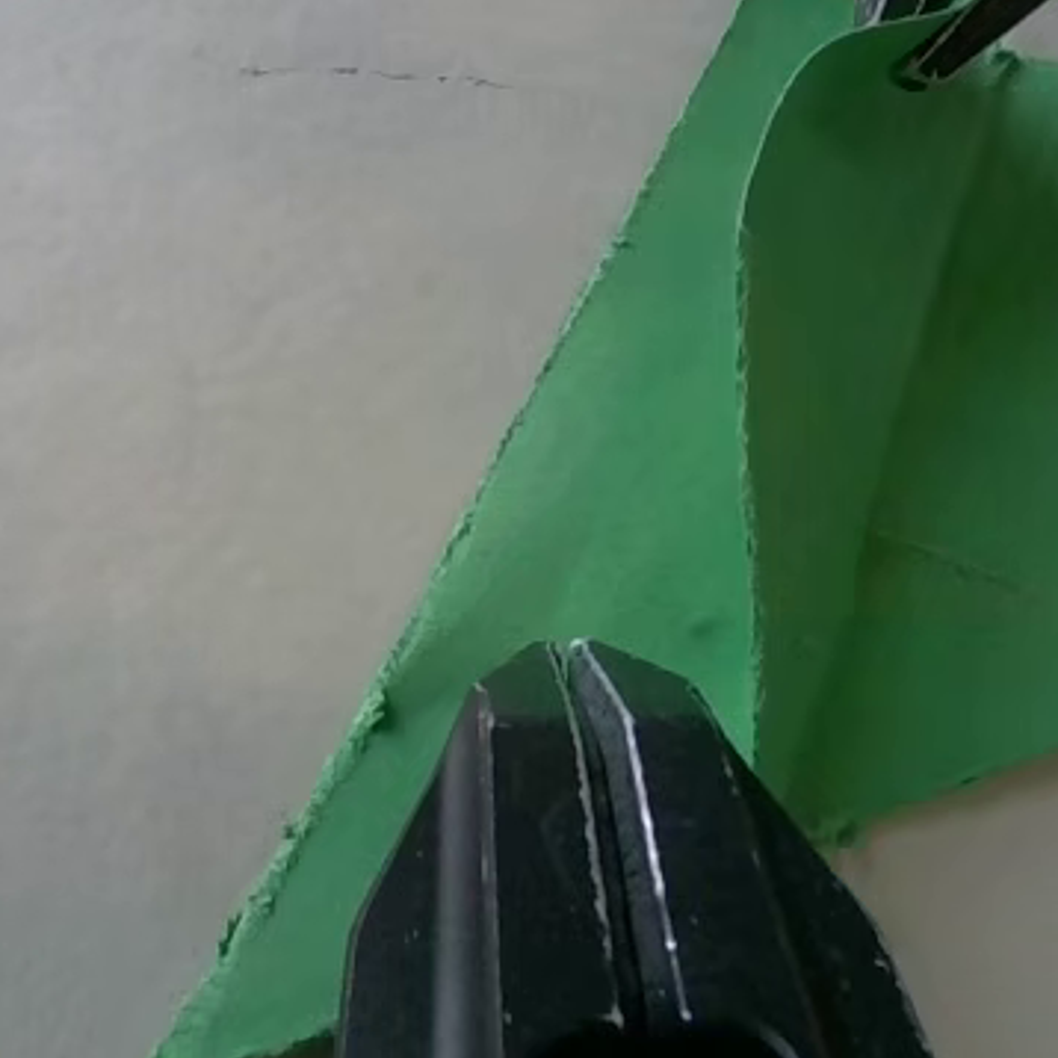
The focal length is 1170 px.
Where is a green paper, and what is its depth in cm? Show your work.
Pixel: (893, 441)
Endpoints: (500, 449), (1045, 752)
Apparent size = sqrt((1045 - 500)**2 + (752 - 449)**2) = 624 px
Actual size ~ 5.9 cm
Depth = focal length * actual size / apparent size = 1170 * 5.9 / 624 = 11.1 cm
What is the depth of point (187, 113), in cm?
13.7
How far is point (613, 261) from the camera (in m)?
0.126
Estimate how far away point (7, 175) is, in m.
0.132
